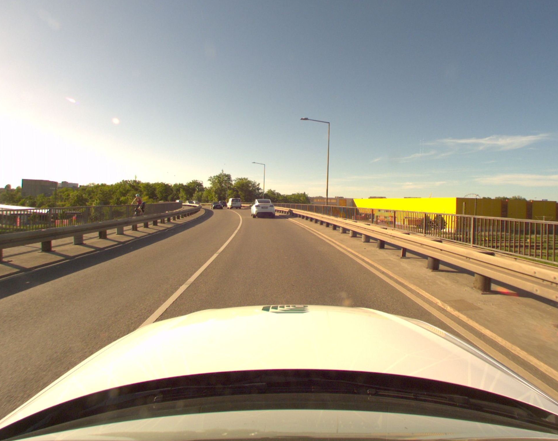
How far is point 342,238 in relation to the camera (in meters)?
10.6

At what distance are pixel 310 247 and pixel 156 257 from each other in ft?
14.9

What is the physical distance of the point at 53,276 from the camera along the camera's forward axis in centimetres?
593

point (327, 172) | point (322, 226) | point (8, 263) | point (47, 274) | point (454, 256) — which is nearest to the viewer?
point (454, 256)

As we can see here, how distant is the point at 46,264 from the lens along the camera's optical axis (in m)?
7.01

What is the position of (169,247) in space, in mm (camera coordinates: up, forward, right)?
(-855, 9499, -3642)

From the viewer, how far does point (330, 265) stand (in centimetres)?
668

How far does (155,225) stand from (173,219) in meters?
5.00

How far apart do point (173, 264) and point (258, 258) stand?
2088mm

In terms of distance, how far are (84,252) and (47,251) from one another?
858 millimetres

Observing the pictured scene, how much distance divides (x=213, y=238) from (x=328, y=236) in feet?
15.4

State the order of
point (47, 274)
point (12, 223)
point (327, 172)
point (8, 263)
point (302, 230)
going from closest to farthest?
1. point (47, 274)
2. point (8, 263)
3. point (12, 223)
4. point (302, 230)
5. point (327, 172)

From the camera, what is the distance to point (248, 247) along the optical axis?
9232mm

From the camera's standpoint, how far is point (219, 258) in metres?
7.50

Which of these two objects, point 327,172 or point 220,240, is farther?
point 327,172

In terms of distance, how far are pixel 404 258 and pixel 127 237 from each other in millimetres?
10091

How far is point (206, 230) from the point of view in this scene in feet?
47.5

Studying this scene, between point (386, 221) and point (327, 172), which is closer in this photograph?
point (386, 221)

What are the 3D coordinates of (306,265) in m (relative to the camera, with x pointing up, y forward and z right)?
(-1.01, 6.67, 0.66)

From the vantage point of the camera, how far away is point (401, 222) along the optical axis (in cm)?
1258

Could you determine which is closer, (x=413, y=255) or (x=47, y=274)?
(x=47, y=274)

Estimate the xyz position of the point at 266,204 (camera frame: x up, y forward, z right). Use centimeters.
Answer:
(130, 2320, -98)

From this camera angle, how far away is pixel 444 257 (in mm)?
4929
